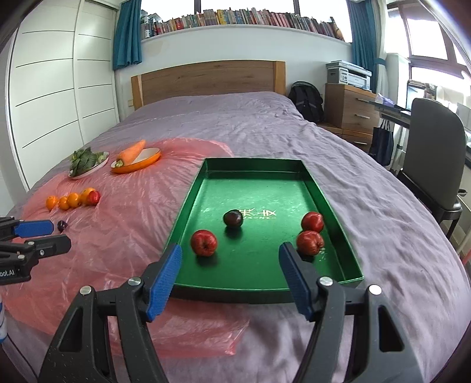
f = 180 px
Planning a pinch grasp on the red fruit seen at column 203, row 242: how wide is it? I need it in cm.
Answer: approximately 3.2 cm
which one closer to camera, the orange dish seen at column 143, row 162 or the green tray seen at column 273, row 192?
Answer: the green tray
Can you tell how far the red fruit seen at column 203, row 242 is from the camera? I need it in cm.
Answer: approximately 20.7 cm
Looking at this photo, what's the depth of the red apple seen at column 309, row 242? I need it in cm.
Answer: approximately 19.8 cm
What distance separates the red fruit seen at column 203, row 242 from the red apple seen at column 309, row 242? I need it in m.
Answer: approximately 0.126 m
